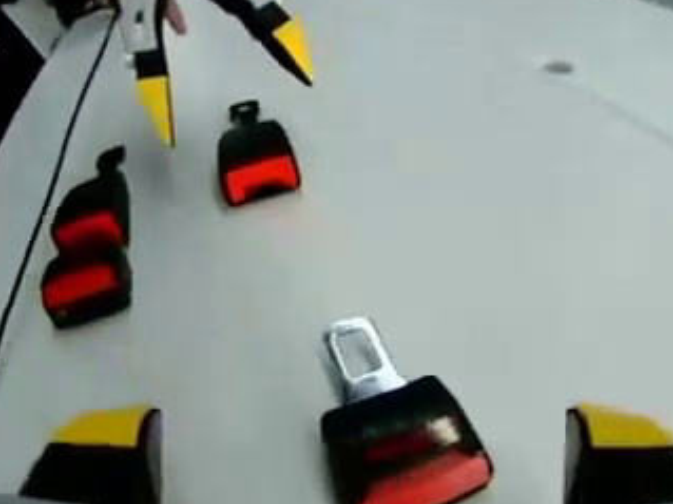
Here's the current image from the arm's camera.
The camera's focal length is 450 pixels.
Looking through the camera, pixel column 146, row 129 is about 0.389m away.
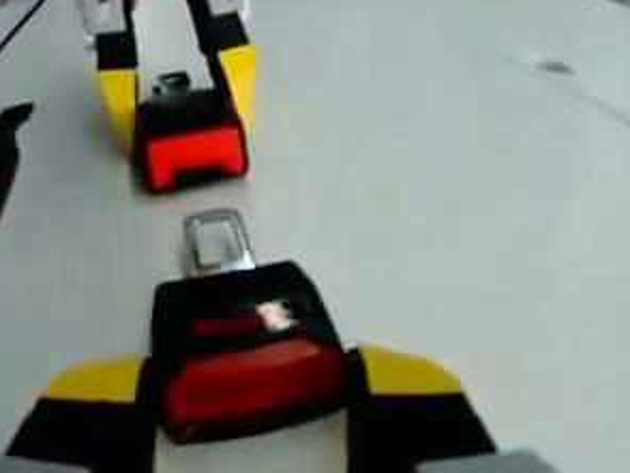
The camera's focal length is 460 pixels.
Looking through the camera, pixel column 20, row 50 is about 0.420m away.
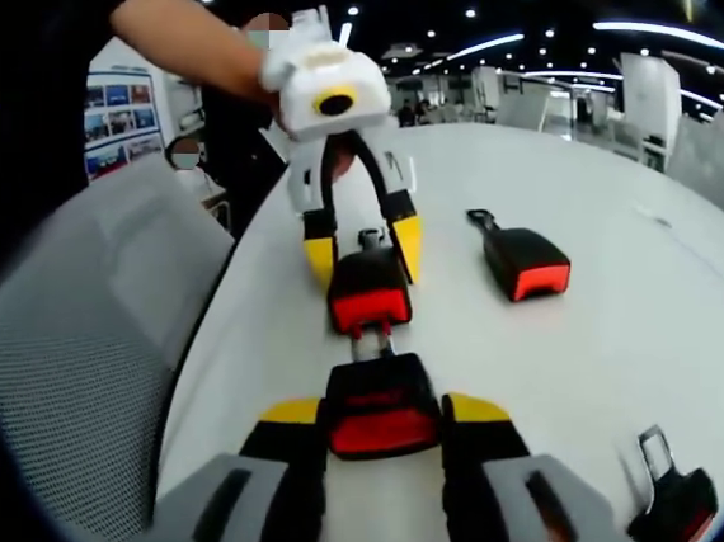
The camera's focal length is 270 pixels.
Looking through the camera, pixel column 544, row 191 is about 0.328m away.
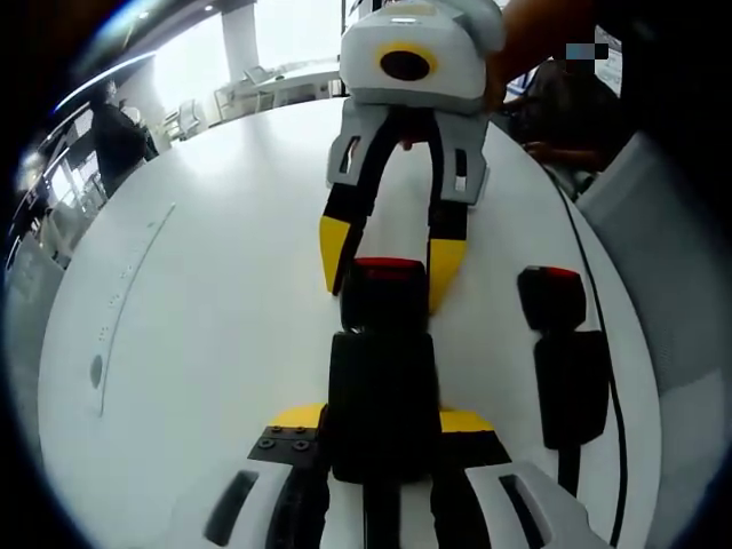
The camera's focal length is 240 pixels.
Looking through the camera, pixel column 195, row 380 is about 0.123m away.
